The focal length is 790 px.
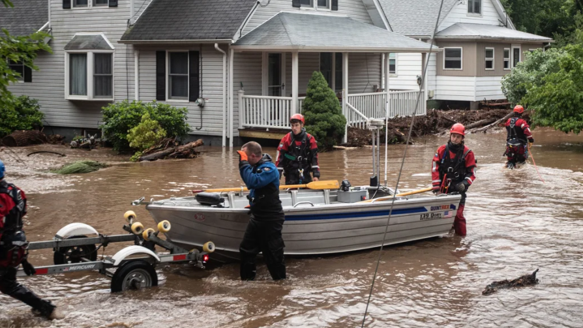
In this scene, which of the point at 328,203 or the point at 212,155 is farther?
the point at 212,155

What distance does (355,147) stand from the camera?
928 inches

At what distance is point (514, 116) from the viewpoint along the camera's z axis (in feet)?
62.0

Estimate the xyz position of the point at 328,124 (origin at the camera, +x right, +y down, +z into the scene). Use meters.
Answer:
(1.06, -1.14, 22.63)

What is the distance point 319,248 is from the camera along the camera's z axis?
10625 mm

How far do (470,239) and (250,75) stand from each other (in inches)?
532

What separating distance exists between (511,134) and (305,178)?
7935mm

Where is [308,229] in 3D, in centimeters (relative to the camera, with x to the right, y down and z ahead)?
(22, 86, 1035)

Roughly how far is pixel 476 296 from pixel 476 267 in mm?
1314

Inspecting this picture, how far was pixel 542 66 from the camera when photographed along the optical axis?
3077cm

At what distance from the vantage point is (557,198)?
1526 centimetres

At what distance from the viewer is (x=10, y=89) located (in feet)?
91.3

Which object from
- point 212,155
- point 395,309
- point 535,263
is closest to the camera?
point 395,309

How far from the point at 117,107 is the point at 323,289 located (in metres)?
14.9

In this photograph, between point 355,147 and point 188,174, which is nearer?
point 188,174

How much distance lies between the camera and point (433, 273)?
1020cm

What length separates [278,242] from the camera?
9.49 meters

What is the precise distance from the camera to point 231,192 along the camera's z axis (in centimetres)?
1098

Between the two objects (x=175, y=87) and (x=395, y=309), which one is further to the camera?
(x=175, y=87)

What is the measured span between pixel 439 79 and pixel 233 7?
14.4 m

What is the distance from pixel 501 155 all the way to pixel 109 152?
36.9 ft

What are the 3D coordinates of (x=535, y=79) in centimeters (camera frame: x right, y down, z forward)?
(947, -326, 3036)

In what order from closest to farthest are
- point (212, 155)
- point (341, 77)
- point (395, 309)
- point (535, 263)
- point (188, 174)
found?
point (395, 309)
point (535, 263)
point (188, 174)
point (212, 155)
point (341, 77)
